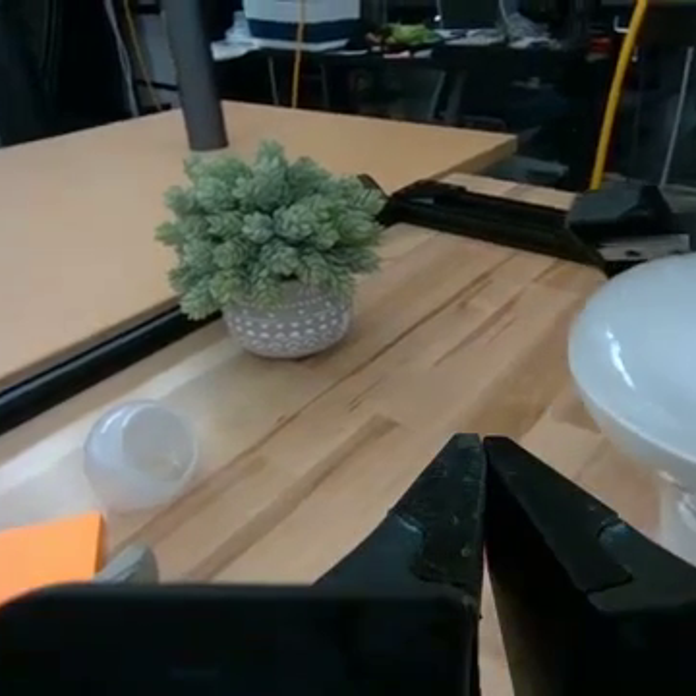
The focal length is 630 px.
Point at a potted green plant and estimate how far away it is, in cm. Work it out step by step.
Pixel: (273, 229)
Edge pixels: (167, 205), (353, 287)
Size in the image = sqrt((353 - 167)^2 + (287 - 205)^2) = 203 px
True size ≈ 12.6 cm
Distance = focal length * true size / size in the image = 630 * 12.6 / 203 = 39.1 cm
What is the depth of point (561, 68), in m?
1.973
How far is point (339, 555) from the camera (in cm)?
30.2
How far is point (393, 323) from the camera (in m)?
0.491
